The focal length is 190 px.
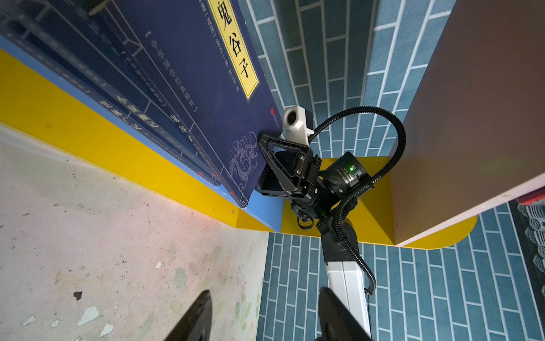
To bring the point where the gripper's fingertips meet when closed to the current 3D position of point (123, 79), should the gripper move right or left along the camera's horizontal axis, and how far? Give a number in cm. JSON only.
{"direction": "left", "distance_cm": 7.9}

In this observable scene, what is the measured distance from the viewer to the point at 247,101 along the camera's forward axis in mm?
198

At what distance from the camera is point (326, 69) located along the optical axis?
1.396 ft

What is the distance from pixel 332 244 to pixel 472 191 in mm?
167

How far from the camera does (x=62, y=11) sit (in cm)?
8.1

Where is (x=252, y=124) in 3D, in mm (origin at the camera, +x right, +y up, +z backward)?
(-15, 59, -211)

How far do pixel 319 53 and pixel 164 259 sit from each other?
0.477 meters

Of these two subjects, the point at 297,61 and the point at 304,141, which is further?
the point at 297,61

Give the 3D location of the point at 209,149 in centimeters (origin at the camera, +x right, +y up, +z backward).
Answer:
(-4.7, 2.5, -15.6)

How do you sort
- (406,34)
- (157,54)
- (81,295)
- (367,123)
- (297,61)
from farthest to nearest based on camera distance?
(367,123), (297,61), (406,34), (81,295), (157,54)

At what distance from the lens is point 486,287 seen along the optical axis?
1.953 feet

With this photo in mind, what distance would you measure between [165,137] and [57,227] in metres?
0.183

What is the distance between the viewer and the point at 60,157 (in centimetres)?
20.8

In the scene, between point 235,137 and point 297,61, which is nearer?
point 235,137

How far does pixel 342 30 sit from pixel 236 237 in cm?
52.1

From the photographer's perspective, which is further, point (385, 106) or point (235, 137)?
point (385, 106)

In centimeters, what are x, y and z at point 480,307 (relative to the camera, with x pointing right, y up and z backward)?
(66.1, -35.8, -58.6)

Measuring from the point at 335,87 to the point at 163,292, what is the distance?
543mm

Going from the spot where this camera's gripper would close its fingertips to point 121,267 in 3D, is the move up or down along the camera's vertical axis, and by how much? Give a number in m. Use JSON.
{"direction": "down", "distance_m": 0.061}

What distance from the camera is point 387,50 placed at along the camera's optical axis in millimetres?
369

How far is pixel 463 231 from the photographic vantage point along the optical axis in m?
0.370

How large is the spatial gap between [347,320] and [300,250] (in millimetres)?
788

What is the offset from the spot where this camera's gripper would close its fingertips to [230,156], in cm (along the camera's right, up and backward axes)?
(-3.4, 7.3, -8.6)

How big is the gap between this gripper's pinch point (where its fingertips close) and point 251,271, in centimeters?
63.1

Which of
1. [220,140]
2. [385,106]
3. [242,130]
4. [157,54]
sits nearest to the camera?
[157,54]

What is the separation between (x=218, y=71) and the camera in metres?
0.157

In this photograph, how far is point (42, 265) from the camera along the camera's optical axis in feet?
0.645
